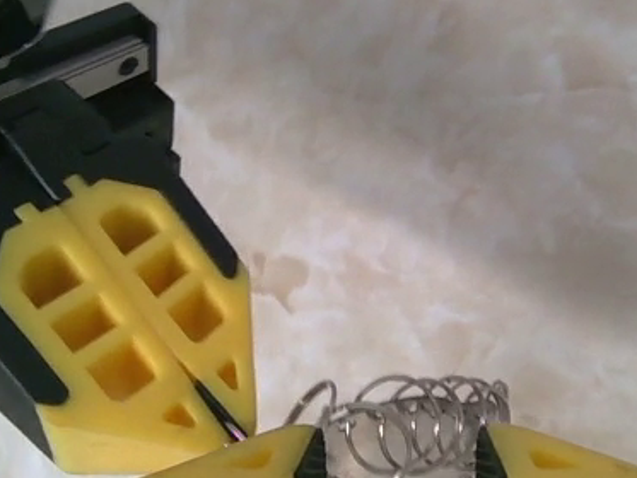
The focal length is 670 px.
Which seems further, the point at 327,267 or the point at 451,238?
the point at 327,267

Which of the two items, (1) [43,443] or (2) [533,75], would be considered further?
(2) [533,75]

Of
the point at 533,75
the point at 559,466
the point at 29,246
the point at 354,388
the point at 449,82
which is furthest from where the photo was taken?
the point at 449,82

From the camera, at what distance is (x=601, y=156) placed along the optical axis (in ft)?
1.024

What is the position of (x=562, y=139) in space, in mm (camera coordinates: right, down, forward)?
(123, -50, 325)

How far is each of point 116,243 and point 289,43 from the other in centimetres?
32.0

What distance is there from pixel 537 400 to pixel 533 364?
0.016 meters

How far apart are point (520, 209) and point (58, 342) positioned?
0.788 feet

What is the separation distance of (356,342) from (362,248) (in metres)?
0.050

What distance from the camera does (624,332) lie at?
277mm

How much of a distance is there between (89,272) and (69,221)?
0.011 meters

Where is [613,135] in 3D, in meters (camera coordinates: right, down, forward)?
(0.145, -0.051, 0.314)

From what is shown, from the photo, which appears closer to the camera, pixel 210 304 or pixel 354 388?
pixel 210 304

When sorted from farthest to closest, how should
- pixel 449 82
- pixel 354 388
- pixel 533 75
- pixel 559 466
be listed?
pixel 449 82
pixel 533 75
pixel 354 388
pixel 559 466

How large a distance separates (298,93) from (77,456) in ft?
1.012

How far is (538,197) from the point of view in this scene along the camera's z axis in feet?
1.047

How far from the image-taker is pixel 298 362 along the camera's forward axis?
1.126ft

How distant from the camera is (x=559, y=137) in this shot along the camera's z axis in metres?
0.327

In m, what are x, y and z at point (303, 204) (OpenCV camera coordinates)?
(-0.008, -0.020, 0.382)

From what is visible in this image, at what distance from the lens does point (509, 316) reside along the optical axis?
303mm

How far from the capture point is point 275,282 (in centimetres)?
36.8

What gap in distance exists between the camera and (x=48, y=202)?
145 mm

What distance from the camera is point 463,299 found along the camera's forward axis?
0.316 m
